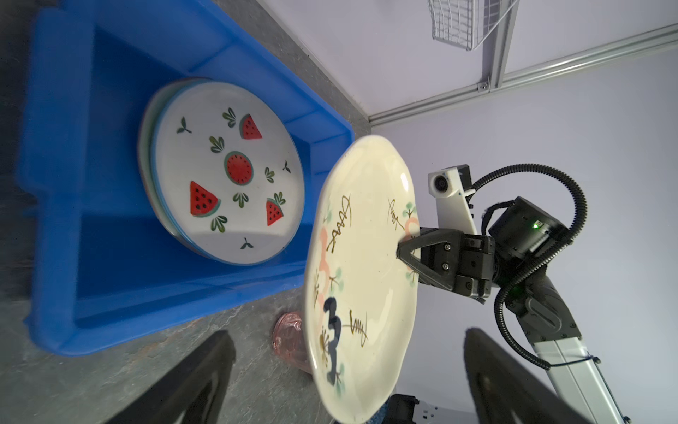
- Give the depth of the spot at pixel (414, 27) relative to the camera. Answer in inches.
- 20.3 inches from the camera.
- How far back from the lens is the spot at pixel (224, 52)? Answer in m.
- Depth: 0.244 metres.
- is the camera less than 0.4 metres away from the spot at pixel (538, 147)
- no
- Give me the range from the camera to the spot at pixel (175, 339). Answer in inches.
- The depth is 9.6 inches.
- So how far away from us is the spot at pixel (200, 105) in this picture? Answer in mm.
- Somewhere near 249 millimetres.
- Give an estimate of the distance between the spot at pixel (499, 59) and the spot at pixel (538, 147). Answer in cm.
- The distance is about 24.6 centimetres.
